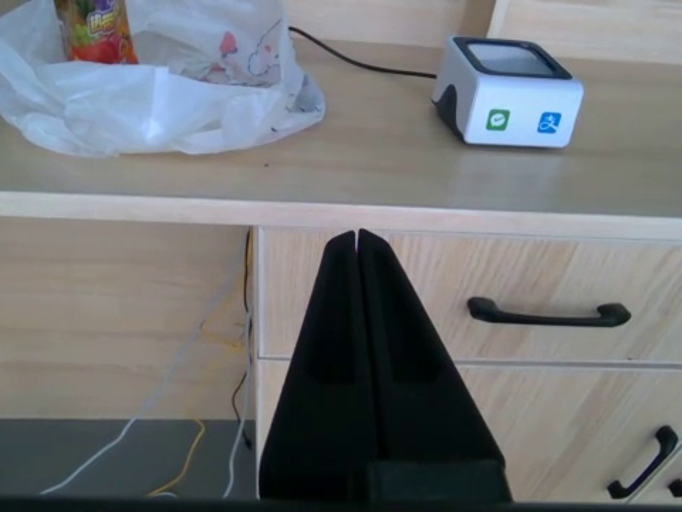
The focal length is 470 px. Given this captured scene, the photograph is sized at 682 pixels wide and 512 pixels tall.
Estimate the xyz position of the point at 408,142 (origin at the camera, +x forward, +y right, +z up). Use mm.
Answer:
(382, 54, 92)

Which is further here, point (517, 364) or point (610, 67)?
point (610, 67)

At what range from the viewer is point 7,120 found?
0.348 m

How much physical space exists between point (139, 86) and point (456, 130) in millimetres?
256

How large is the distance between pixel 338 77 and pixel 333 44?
146mm

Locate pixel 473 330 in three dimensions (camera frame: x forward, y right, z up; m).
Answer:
(0.376, 0.107, -0.061)

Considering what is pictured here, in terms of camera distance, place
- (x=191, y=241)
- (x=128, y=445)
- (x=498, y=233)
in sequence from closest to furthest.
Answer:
(x=498, y=233), (x=191, y=241), (x=128, y=445)

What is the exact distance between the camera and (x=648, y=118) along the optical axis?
467 millimetres

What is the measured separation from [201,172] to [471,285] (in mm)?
211

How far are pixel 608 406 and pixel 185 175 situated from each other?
0.445m

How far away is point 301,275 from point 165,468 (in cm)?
95.2

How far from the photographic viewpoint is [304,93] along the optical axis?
1.310 feet

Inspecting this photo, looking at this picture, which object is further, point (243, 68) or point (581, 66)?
point (581, 66)

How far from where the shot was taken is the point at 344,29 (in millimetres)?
682

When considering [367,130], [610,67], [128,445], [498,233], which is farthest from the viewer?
[128,445]

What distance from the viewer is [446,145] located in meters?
0.382

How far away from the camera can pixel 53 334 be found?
37.20 inches

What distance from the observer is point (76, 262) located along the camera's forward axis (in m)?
0.832

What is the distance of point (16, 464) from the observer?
1.014 m

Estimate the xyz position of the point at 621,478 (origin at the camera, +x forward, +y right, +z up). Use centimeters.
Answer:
(54.4, 32.8, -26.1)

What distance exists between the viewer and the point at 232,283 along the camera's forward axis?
0.885m

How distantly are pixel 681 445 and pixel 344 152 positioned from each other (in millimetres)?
490

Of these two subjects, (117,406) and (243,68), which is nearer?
(243,68)
